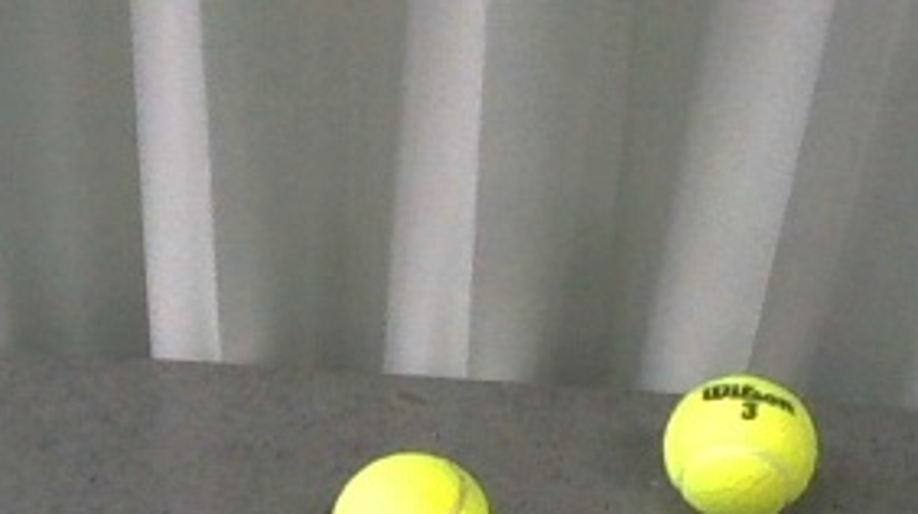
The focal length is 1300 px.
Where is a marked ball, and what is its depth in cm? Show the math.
Position in the image: (740, 434)
Endpoints: (665, 448), (815, 448)
Apparent size = 815 − 665 = 150 px
Physical size ≈ 6.7 cm
Depth = focal length × physical size ÷ apparent size = 1300 × 6.7 ÷ 150 = 58.1 cm
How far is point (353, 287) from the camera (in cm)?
70.8
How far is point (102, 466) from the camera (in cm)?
62.8
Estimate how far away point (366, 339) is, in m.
0.723
